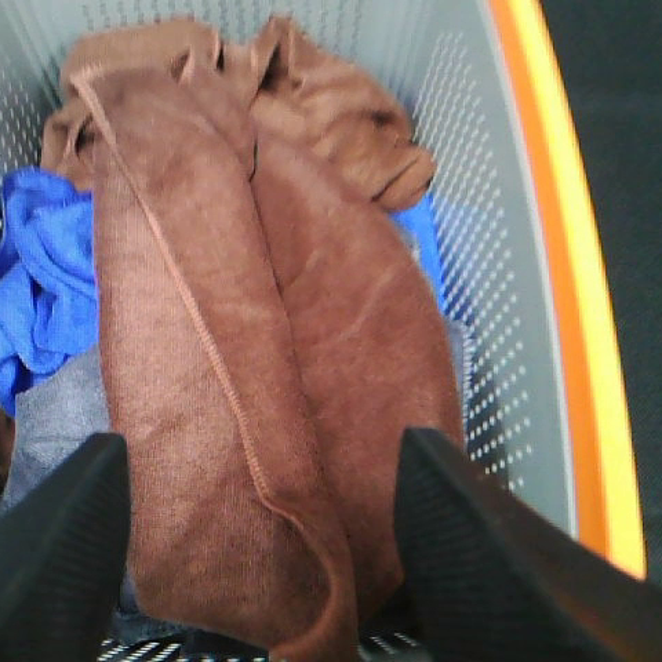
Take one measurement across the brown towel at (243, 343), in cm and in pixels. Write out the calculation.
True span ≈ 16.0 cm
Edges: (104, 373), (434, 303)
Apparent span = √((434 − 104)² + (373 − 303)²) = 337 px
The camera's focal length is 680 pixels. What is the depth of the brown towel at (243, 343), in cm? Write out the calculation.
Depth = focal length × true span / apparent span = 680 × 16.0 / 337 = 32.3 cm
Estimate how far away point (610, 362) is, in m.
0.211
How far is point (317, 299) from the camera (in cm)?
34.9
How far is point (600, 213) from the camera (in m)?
0.454
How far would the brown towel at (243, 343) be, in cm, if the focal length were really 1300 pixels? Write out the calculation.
Depth = focal length × true span / apparent span = 1300 × 16.0 / 337 = 61.7 cm
